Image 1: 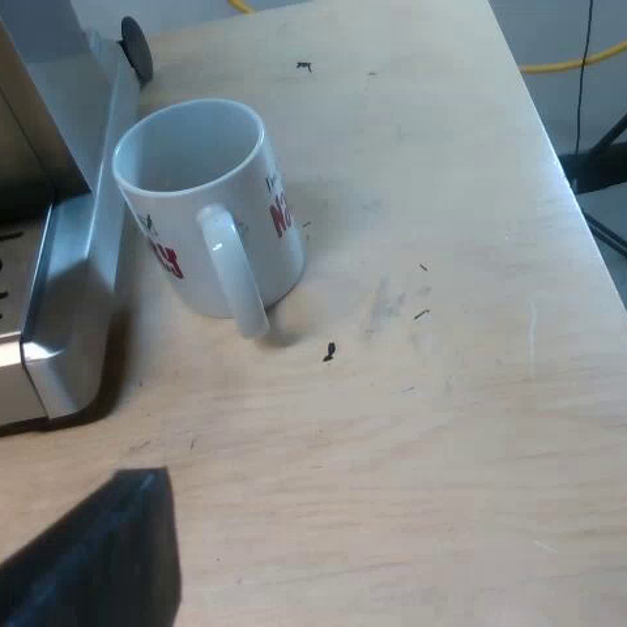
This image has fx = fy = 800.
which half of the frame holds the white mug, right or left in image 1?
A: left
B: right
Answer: A
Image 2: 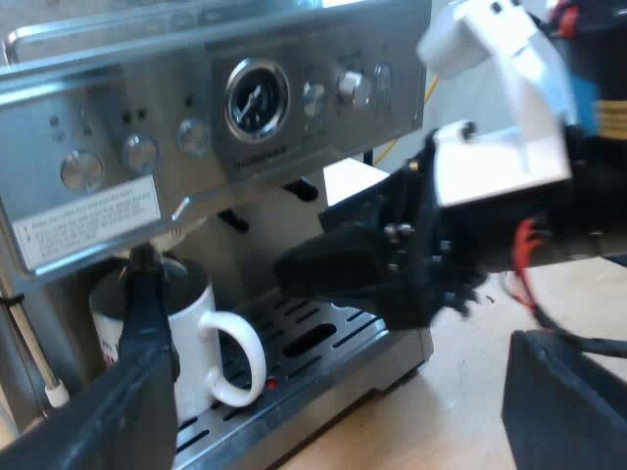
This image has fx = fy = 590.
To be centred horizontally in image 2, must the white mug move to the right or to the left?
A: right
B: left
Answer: A
